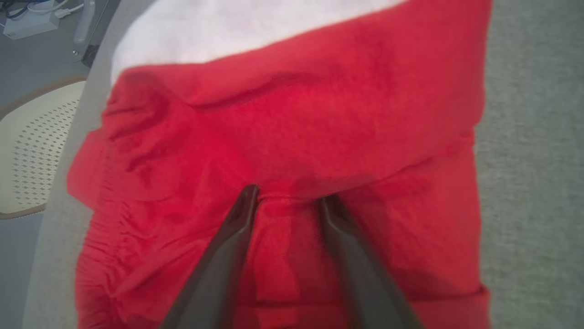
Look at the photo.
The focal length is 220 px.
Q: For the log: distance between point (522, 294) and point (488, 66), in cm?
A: 10.5cm
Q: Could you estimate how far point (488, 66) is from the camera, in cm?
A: 10.7cm
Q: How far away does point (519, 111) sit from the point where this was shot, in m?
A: 0.101m
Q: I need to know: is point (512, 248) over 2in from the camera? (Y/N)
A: Y
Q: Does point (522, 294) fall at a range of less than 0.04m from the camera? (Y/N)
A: N
